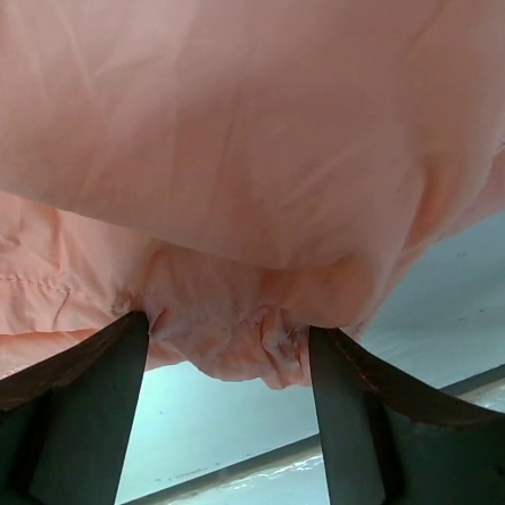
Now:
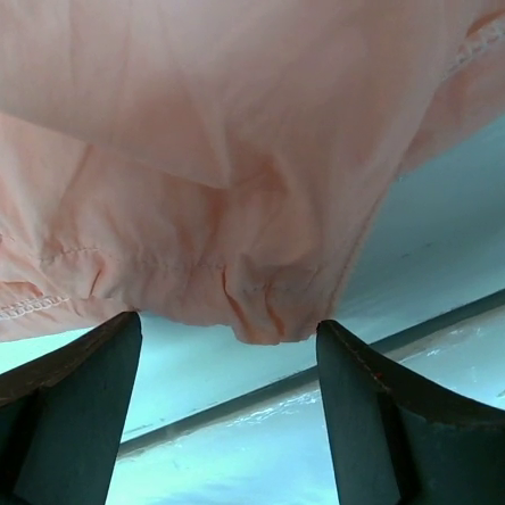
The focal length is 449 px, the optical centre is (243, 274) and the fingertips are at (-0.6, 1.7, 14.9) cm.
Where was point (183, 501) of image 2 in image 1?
out of view
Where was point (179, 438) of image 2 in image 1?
[232, 481]
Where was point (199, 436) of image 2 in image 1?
[252, 479]
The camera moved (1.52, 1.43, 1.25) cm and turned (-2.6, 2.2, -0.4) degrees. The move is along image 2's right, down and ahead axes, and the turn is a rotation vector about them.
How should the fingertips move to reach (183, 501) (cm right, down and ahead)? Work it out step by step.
In image 1: out of view, so can't triangulate
Depth: about 24.2 cm
Right of the camera = (x - centre x) * depth / focal length = (183 - 243) * 24.2 / 449 = -3.2 cm
Down from the camera = (y - centre y) * depth / focal length = (501 - 274) * 24.2 / 449 = 12.2 cm
From the fingertips = (right, down, depth) - fingertips = (-3.2, 12.2, 24.2) - (-0.6, 1.7, 14.9) = (-2.6, 10.5, 9.3) cm
Between the fingers? no
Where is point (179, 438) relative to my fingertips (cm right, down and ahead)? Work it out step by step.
In image 1: (232, 481)
Lens distortion: small
Corrected for the turn = (232, 481) rotated by (2.6, -2.2, 0.4) degrees = (214, 457)
Disparity in x = 214 - 179 = 35 px
Pixels from centre = 214 - 243 = -29 px
Depth = (focal length * move right - pixels from centre * move ahead) / disparity = (449 * 1.52 - (-29) * 1.25) / 35 = (682.48 - (-36.25)) / 35 = 718.73 / 35 = 20.5 cm
Right of the camera = (x - centre x) * depth / focal length = (179 - 243) * 20.5 / 449 = -2.9 cm
Down from the camera = (y - centre y) * depth / focal length = (438 - 274) * 20.5 / 449 = 7.5 cm
From the fingertips = (right, down, depth) - fingertips = (-2.9, 7.5, 20.5) - (-0.6, 1.7, 14.9) = (-2.3, 5.8, 5.6) cm
Between the fingers? no
